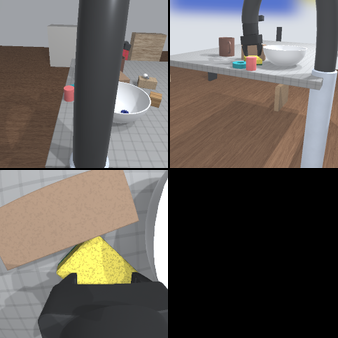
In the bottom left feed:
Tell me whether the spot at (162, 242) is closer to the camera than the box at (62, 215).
no
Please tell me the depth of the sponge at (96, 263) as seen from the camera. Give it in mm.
The camera sees the sponge at (96, 263) at a depth of 174 millimeters.
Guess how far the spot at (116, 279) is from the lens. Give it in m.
Looking through the camera, the spot at (116, 279) is about 0.183 meters away.
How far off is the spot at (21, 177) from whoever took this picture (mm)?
Seen from the camera, the spot at (21, 177) lies at a depth of 158 millimeters.
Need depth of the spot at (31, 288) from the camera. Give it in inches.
The distance between the lens and the spot at (31, 288) is 8.2 inches.
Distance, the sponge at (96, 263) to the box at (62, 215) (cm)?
The direct distance between the sponge at (96, 263) and the box at (62, 215) works out to 8.5 centimeters.
